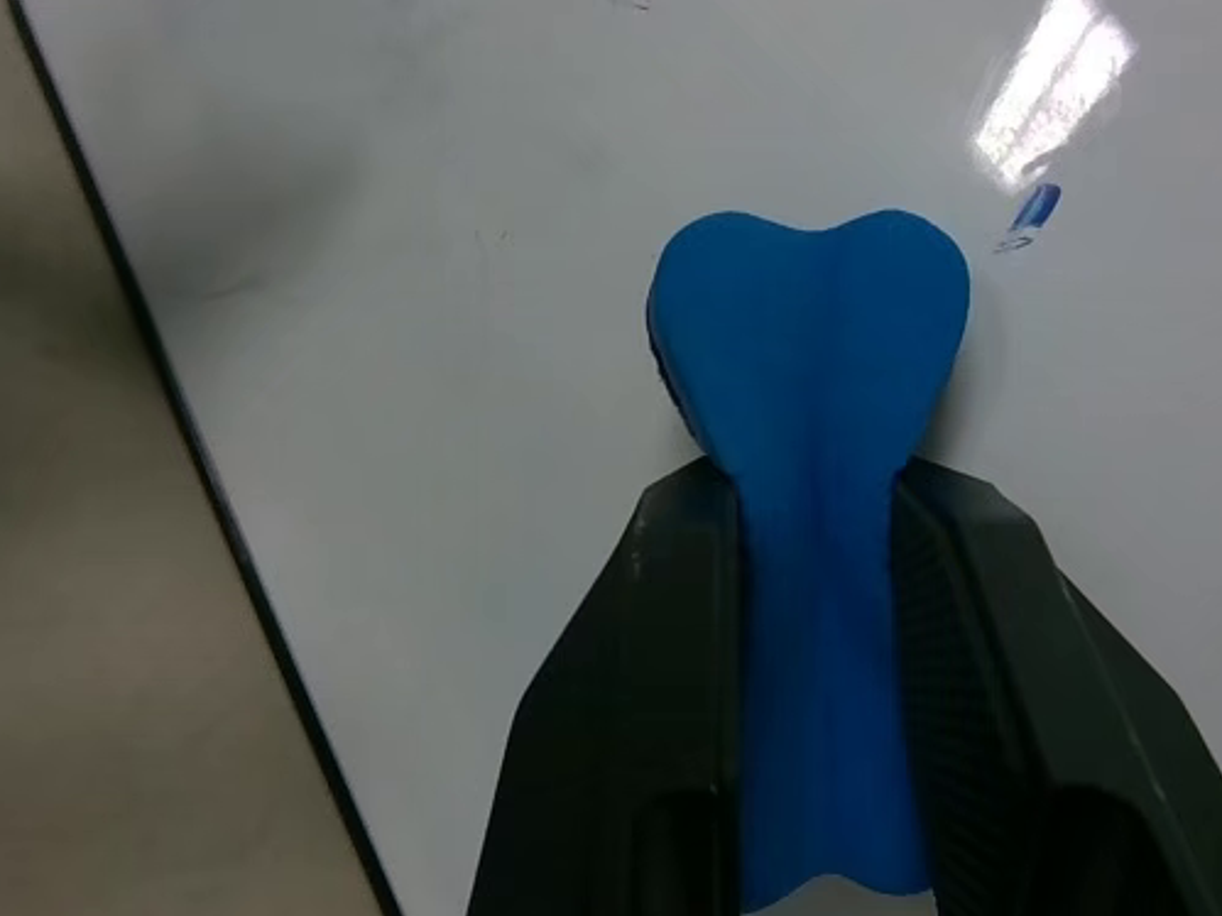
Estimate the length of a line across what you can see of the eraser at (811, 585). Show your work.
Physical size: about 6.3 cm
Edges: (807, 232), (816, 876)
Size in the image = sqrt((816 - 807)^2 + (876 - 232)^2) = 644 px
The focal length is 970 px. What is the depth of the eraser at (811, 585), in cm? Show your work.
Depth = focal length * physical size / size in the image = 970 * 6.3 / 644 = 9.5 cm
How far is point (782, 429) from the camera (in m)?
0.093
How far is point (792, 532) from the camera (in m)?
0.091
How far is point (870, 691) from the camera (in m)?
0.091
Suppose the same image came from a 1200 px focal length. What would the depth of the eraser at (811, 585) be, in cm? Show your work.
Depth = focal length * physical size / size in the image = 1200 * 6.3 / 644 = 11.7 cm
